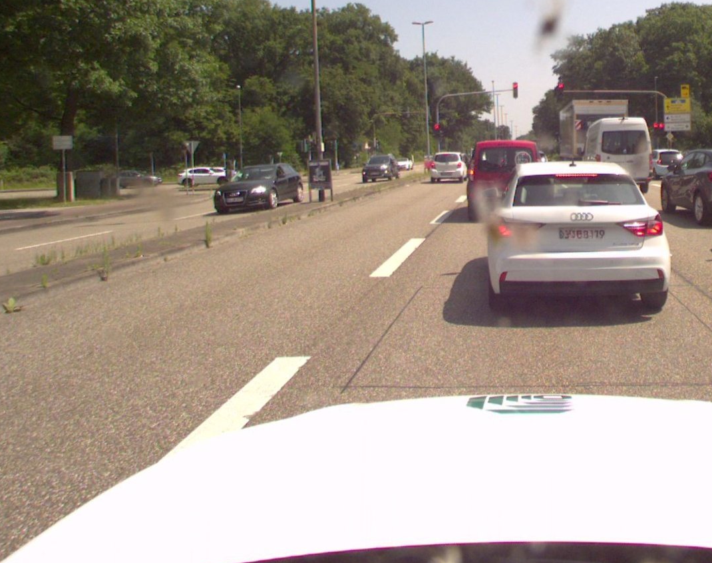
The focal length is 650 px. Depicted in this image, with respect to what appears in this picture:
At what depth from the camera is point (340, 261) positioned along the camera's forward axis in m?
9.49

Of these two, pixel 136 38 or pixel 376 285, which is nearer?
pixel 376 285

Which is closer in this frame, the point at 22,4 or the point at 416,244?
the point at 416,244

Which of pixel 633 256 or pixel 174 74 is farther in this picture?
pixel 174 74

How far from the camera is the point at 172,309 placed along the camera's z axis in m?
7.23

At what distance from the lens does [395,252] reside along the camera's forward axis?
32.9ft

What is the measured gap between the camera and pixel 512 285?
5.67m

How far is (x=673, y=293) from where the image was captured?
5417mm

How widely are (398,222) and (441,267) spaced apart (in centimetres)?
592

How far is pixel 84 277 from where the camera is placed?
863 cm

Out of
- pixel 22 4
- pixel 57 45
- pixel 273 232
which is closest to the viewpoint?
pixel 273 232

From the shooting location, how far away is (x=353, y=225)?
45.8 ft

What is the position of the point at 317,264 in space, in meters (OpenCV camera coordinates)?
(-0.46, -0.27, 9.41)

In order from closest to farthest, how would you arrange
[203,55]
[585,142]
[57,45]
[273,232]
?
[273,232] < [57,45] < [585,142] < [203,55]

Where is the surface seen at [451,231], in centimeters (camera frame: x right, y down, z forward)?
(185, -92, 1232)

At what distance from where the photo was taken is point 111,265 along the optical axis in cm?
899

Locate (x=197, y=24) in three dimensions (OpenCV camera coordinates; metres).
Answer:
(-8.77, -14.45, 37.72)

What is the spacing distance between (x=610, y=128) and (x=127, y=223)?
15.4m

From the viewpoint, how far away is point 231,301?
735 cm

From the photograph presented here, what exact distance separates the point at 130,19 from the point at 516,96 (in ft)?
99.0

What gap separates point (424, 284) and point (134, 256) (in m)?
4.40

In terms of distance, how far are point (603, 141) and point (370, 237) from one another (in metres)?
12.1

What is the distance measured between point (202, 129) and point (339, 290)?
3131 inches
